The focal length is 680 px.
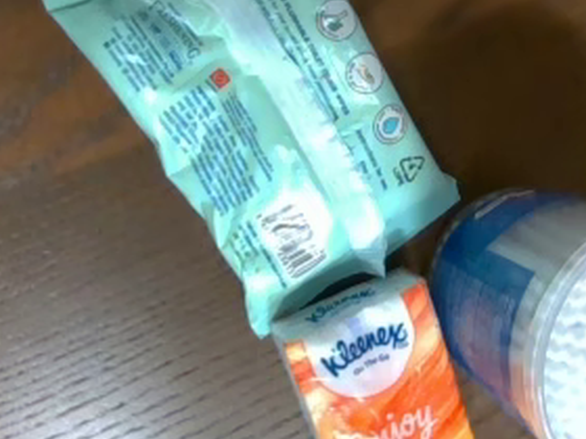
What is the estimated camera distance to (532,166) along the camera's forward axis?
253 mm

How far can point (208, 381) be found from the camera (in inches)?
9.53

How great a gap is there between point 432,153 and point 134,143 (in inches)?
4.12

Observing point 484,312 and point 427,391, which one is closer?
point 484,312

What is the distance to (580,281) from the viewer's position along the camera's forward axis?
17.6cm

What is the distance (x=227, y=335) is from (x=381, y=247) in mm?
62

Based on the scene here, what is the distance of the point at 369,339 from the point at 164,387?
0.07 meters

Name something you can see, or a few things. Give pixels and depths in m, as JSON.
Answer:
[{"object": "teal wipes pack", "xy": [248, 97], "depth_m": 0.206}]

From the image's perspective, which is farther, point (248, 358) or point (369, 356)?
point (248, 358)

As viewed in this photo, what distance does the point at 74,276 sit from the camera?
0.745 feet

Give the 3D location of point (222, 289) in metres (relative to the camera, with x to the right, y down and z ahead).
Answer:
(-0.024, 0.024, 0.238)

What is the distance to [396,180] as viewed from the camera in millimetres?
223

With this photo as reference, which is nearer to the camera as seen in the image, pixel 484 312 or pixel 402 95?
pixel 484 312

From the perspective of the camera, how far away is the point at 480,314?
0.21 metres

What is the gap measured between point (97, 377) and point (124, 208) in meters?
0.06

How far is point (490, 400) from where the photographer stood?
267 millimetres

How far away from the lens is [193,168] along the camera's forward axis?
0.688ft

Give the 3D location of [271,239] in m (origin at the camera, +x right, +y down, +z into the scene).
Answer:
(-0.007, 0.006, 0.220)
